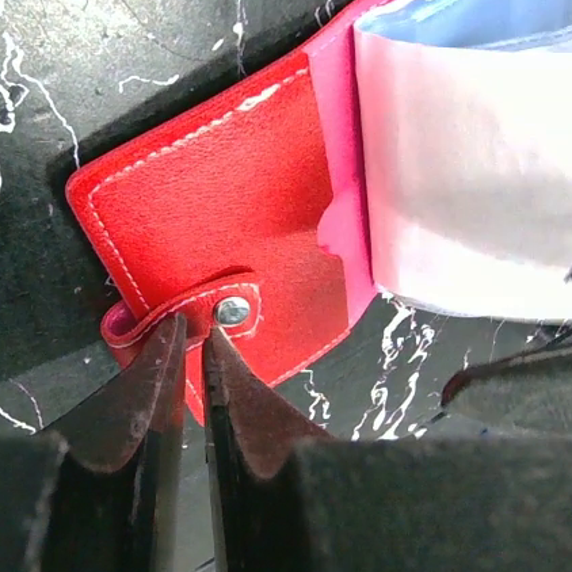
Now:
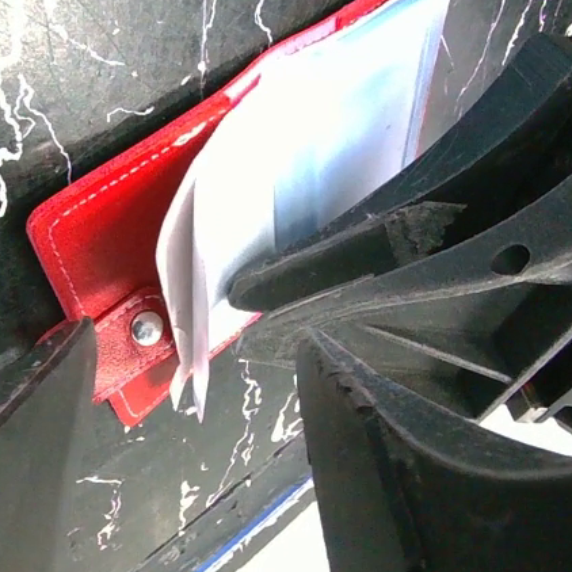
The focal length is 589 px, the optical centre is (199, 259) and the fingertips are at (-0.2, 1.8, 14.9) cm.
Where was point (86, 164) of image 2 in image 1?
[96, 140]
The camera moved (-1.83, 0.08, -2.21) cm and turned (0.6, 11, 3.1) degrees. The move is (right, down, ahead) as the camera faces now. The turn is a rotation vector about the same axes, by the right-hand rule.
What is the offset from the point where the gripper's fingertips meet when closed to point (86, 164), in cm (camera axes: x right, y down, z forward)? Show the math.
Match in image 1: (96, 140)
Lens distortion: small
Without the rotation = (96, 140) rotated by (-0.6, -11, -3.1) degrees = (-32, 149)
Parallax in x = -32 − 86 = -118 px
Pixels from centre = -32 − 199 = -231 px
Depth = (focal length × move right − pixels from centre × move ahead) / parallax = (589 × (-1.83) − (-231) × (-2.21)) / (-118) = (-1077.87 − 510.51) / (-118) = -1588.38 / (-118) = 13.5 cm
Right of the camera = (x − centre x) × depth / focal length = (86 − 199) × 13.5 / 589 = -2.6 cm
Down from the camera = (y − centre y) × depth / focal length = (164 − 259) × 13.5 / 589 = -2.2 cm
From the fingertips = (right, down, depth) − fingertips = (-2.6, -2.2, 13.5) − (-0.2, 1.8, 14.9) = (-2.4, -4.0, -1.4) cm
Between the fingers? no
